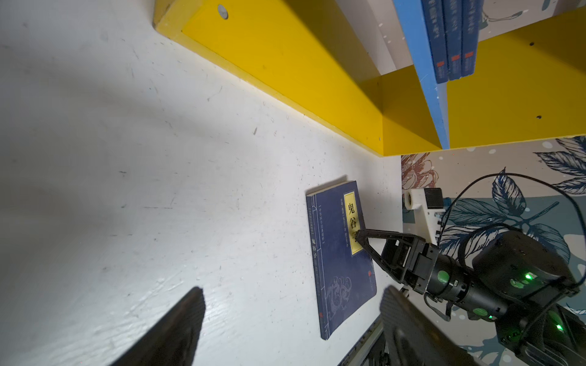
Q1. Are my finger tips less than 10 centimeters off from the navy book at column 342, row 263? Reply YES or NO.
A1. NO

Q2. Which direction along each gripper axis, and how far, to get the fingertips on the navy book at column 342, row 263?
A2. right 8.1 centimeters, down 16.3 centimeters, forward 16.5 centimeters

